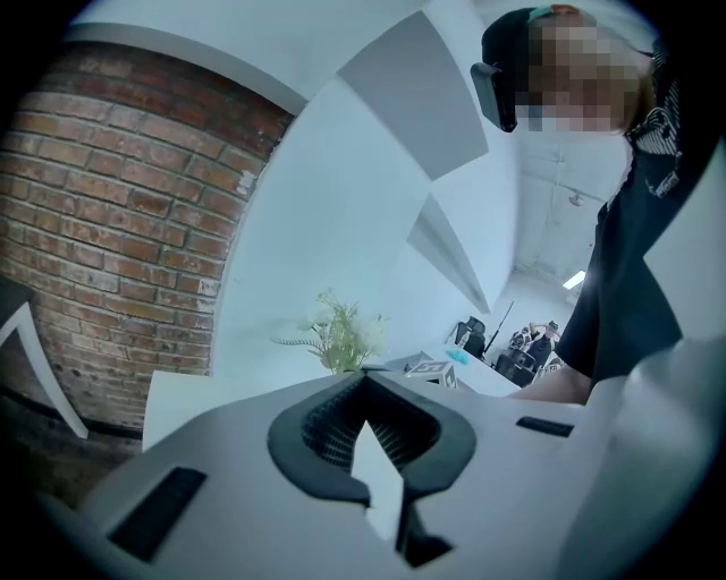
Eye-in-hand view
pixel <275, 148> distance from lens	34.5 cm
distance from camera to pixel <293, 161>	25.4 cm
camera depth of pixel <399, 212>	45.6 cm
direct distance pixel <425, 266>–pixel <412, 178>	70.9 cm
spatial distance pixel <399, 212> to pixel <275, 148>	38.4 cm
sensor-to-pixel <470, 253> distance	102.8 cm
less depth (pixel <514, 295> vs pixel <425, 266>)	pixel <425, 266>
